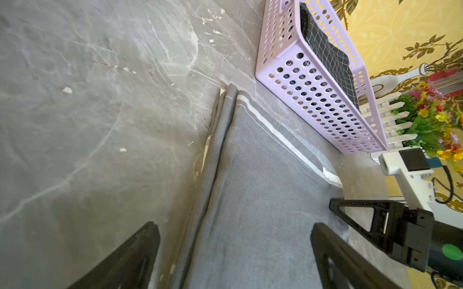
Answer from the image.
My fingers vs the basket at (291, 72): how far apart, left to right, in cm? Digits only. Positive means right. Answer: 8.2
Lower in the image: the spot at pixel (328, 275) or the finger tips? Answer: the spot at pixel (328, 275)
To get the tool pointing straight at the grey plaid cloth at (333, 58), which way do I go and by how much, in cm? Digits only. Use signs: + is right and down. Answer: 21.3, -7.8
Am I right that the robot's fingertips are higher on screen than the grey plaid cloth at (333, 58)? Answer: no
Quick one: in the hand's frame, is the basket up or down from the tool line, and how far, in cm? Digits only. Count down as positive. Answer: -6.5
